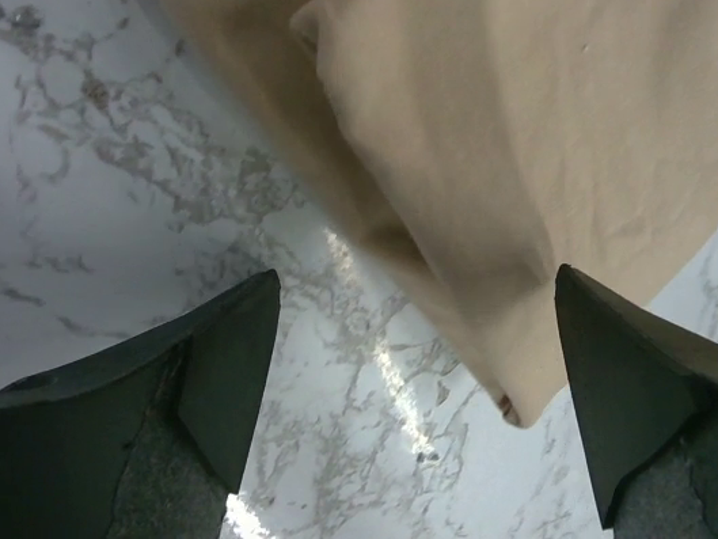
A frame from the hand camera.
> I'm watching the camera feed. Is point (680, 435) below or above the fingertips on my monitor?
Below
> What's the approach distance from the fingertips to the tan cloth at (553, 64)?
0.036 metres
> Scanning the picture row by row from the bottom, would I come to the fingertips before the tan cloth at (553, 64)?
Yes
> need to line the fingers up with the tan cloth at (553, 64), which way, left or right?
Right
